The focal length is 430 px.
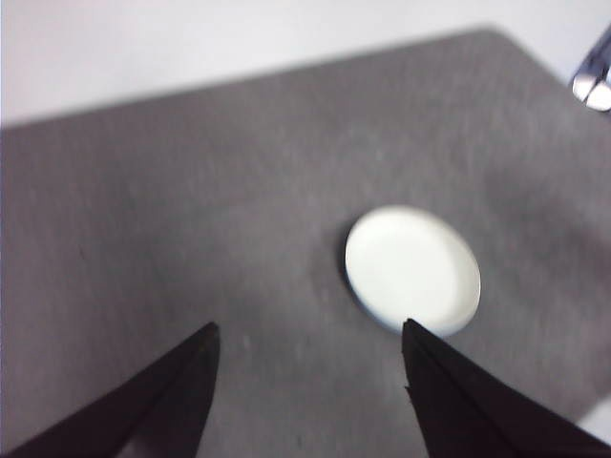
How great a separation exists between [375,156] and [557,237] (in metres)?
0.340

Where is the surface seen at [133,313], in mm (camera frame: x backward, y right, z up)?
(-561, -231, -108)

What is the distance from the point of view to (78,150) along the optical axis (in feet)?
2.272

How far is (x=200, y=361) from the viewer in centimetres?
10.3

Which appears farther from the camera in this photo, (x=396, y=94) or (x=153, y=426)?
(x=396, y=94)

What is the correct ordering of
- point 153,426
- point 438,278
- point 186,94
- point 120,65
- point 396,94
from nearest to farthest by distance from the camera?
1. point 153,426
2. point 438,278
3. point 120,65
4. point 186,94
5. point 396,94

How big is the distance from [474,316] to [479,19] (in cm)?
80.8

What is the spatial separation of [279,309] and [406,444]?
22.7cm

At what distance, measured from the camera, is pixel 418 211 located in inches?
28.77

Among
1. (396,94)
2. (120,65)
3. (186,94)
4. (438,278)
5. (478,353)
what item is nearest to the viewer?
(478,353)

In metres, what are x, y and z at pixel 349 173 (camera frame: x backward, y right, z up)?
(-0.754, 0.065, 0.099)

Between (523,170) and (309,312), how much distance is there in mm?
522

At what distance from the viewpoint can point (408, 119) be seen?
2.825ft

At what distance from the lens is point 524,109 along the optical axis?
943 mm

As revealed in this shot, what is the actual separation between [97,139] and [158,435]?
0.727 meters

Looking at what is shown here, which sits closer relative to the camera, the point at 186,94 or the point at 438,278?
the point at 438,278

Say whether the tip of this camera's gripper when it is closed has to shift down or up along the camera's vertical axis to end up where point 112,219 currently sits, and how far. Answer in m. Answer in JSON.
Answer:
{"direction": "up", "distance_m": 0.044}

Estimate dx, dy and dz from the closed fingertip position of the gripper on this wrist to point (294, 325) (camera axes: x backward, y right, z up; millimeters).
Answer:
(-458, -25, -100)

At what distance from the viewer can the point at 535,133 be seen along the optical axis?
902 millimetres

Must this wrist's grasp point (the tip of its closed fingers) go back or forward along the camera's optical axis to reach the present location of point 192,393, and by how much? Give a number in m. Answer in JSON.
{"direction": "back", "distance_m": 0.023}

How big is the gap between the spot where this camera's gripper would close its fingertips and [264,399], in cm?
44.1

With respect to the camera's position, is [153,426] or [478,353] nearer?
[153,426]

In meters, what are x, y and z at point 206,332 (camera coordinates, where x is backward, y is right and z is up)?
(-0.113, -0.028, -0.027)

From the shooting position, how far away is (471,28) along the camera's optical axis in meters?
1.085

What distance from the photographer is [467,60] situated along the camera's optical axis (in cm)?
101.7

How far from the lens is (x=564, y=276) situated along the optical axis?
703mm

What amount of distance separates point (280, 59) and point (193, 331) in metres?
0.562
